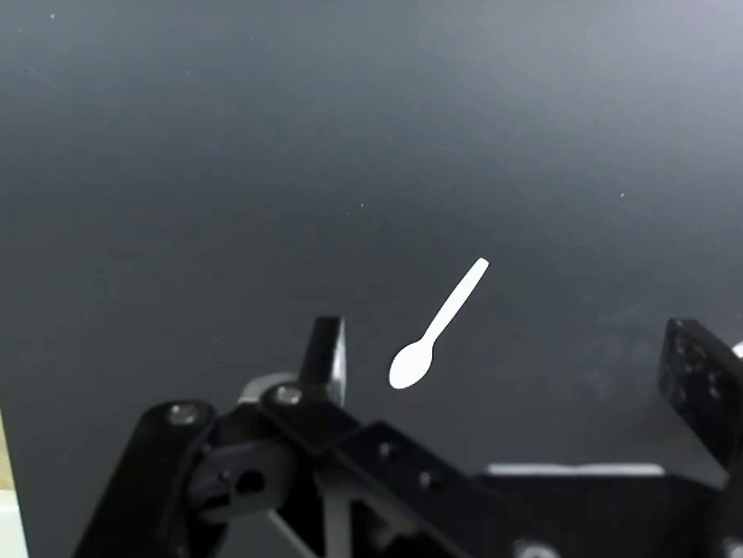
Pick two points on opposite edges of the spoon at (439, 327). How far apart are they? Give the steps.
Real size ≈ 14.0 cm
Edge pixels: (392, 387), (485, 271)
Size in pixels = √((485 - 392)² + (387 - 271)²) = 149 px
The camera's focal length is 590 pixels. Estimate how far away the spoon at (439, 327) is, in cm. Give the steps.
Distance from the camera = focal length · real size / size in pixels = 590 · 14.0 / 149 = 55.4 cm
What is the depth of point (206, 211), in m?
0.521
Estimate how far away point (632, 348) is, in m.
0.549
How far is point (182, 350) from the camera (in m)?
0.554
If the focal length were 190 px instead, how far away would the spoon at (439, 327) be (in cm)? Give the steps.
Distance from the camera = focal length · real size / size in pixels = 190 · 14.0 / 149 = 17.9 cm
